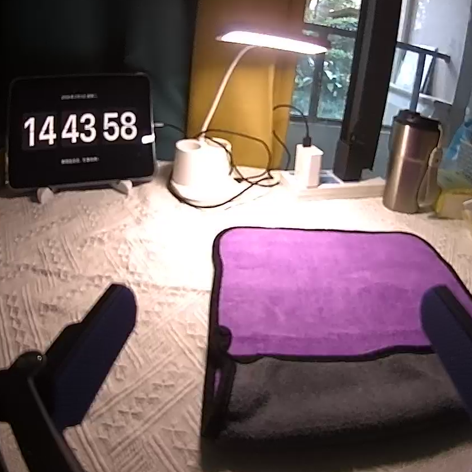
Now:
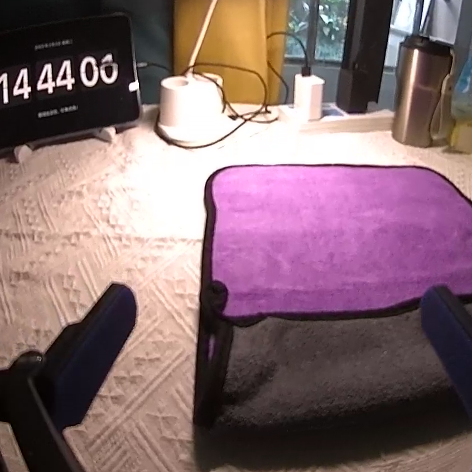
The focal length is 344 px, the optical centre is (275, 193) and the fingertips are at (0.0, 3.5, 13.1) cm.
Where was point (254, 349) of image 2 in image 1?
[253, 380]
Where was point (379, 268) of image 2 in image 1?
[361, 322]
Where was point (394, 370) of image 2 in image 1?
[366, 402]
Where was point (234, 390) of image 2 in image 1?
[236, 410]
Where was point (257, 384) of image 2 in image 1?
[255, 407]
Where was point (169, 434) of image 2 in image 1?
[180, 445]
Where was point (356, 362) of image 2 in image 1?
[335, 395]
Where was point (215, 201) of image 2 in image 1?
[222, 258]
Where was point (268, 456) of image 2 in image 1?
[260, 464]
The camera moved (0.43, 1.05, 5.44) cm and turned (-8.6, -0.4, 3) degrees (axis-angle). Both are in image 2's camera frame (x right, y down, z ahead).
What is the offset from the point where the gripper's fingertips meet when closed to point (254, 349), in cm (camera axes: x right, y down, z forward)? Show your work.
In image 1: (253, 380)
Lens distortion: too large to triangulate
Depth by eye ≈ 18.4 cm
Right of the camera ≈ -1.2 cm
Down from the camera ≈ 9.0 cm
From the fingertips = (right, down, depth) − fingertips = (-1.2, 9.0, 18.4) − (0.0, 3.5, 13.1) = (-1.2, 5.5, 5.3) cm
Between the fingers? no
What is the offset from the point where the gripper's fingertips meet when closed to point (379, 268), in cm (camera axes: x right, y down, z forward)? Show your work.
In image 1: (361, 322)
Lens distortion: too large to triangulate
Depth by eye ≈ 27.1 cm
Right of the camera ≈ 8.6 cm
Down from the camera ≈ 6.2 cm
From the fingertips = (right, down, depth) − fingertips = (8.6, 6.2, 27.1) − (0.0, 3.5, 13.1) = (8.6, 2.7, 14.0) cm
Between the fingers? no
